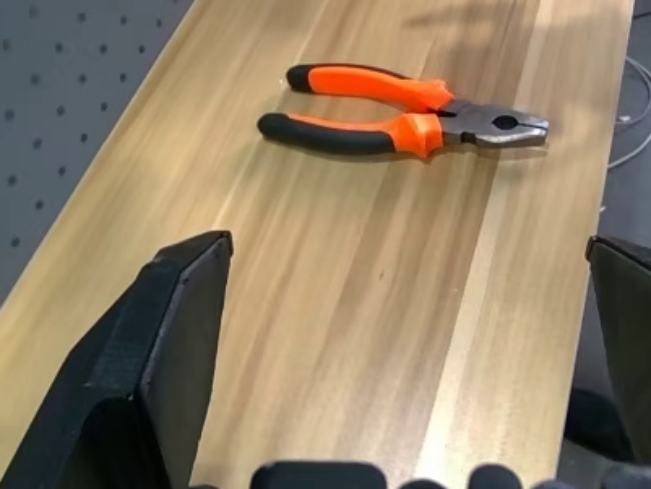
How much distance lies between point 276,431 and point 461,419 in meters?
0.080

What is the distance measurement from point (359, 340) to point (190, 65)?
22.0cm

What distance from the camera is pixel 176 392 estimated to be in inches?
3.85

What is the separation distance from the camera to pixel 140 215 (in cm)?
35.8

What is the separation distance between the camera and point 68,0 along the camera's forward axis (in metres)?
0.340

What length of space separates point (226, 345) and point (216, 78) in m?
0.177

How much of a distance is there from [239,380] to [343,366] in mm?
48

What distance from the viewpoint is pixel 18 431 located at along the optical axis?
0.309 m

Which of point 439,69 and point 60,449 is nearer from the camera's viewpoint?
point 60,449

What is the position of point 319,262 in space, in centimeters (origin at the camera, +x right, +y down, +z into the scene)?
(-0.3, 0.8, 31.9)

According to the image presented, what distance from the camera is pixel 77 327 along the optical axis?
0.331m

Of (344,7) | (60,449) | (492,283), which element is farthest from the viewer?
(344,7)

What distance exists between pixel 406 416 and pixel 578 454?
0.592 m

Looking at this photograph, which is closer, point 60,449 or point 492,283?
point 60,449

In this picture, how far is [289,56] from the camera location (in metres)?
0.397

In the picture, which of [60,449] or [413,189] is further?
[413,189]

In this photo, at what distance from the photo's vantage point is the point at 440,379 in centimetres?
27.7

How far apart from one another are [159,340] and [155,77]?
34.7 centimetres

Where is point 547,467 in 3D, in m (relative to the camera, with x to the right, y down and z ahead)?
(0.088, 0.088, 0.251)

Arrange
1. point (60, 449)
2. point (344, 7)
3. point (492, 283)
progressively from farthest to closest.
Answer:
point (344, 7), point (492, 283), point (60, 449)

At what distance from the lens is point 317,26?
1.327 feet

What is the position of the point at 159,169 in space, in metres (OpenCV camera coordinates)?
(-0.094, -0.043, 0.371)

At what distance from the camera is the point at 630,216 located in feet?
3.025
